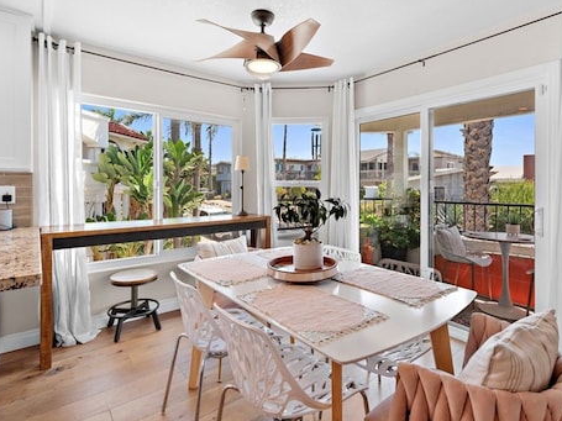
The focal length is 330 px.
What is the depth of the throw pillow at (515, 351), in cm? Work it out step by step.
Opposite edges: (468, 358), (558, 358)
True span ≈ 24.0 cm
Span in pixels = 558 - 468 = 90 px
Depth = focal length · true span / span in pixels = 330 · 24.0 / 90 = 88.0 cm
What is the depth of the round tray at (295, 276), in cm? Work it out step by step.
Opposite edges: (267, 268), (337, 270)
True span ≈ 38.1 cm
Span in pixels = √((337 - 267)² + (270 - 268)²) = 70 px
Depth = focal length · true span / span in pixels = 330 · 38.1 / 70 = 179.6 cm
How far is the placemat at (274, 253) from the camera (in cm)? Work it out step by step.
Opposite edges: (251, 251), (292, 247)
True span ≈ 30.1 cm
Span in pixels = √((292 - 251)² + (251 - 247)²) = 41 px
Depth = focal length · true span / span in pixels = 330 · 30.1 / 41 = 242.3 cm
